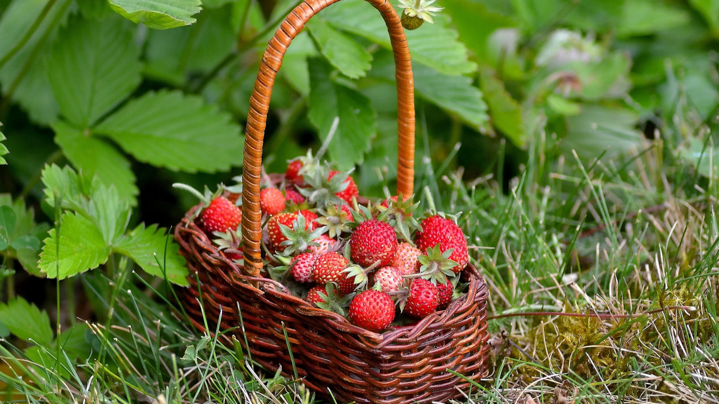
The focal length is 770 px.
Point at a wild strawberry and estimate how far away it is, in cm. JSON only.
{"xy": [215, 210], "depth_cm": 32.0}
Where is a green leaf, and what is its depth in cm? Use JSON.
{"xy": [176, 133], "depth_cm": 39.3}
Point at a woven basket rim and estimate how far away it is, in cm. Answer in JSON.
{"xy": [330, 315], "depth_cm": 27.1}
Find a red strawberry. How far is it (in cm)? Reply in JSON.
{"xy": [444, 239], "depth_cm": 30.0}
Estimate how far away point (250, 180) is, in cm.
28.1
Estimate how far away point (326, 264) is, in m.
0.289
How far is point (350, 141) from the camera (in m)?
0.388
